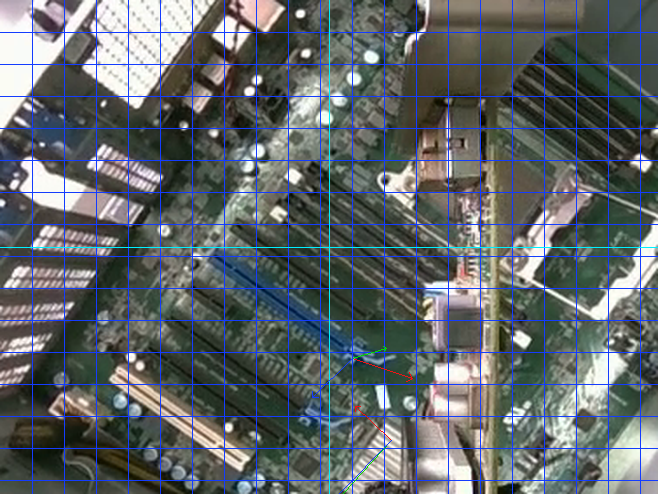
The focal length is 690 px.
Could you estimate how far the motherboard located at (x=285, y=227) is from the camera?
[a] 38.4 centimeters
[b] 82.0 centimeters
a
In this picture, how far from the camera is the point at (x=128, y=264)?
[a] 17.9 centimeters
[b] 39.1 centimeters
b
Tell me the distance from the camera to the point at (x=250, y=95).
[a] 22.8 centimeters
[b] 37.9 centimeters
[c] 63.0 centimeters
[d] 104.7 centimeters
b
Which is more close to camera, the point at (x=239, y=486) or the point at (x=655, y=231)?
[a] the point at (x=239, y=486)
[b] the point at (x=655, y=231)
b
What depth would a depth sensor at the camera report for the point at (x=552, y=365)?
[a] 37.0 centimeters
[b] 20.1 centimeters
a
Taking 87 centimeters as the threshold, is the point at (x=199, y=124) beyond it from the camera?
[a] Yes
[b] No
b
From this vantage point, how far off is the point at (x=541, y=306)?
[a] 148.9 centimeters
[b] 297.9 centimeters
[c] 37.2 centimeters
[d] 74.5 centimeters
c
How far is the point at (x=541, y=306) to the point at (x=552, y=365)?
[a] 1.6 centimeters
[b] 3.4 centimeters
b
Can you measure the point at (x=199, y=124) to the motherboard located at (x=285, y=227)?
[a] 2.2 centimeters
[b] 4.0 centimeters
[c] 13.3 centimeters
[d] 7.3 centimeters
d
